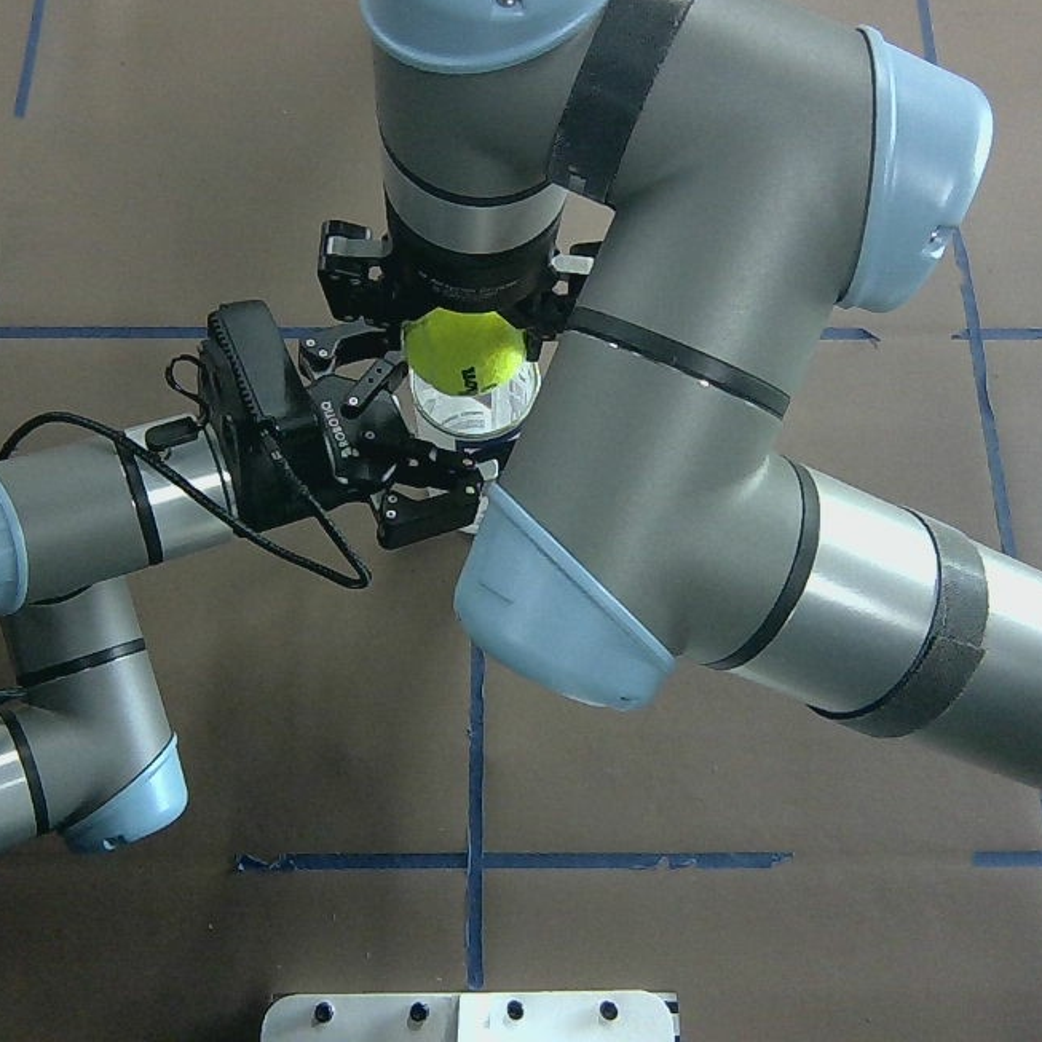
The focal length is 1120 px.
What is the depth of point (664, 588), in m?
0.333
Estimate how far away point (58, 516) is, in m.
0.555
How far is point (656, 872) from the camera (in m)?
0.757
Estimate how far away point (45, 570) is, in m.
0.560
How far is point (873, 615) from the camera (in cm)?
35.1
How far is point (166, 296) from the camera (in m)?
0.904
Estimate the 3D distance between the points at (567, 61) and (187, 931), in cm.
63.6
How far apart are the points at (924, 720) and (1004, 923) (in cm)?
47.3
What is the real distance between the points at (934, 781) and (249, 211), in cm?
69.1
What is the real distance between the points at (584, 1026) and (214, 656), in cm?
35.2
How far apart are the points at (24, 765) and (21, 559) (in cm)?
13.9
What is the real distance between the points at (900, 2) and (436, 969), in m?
0.905
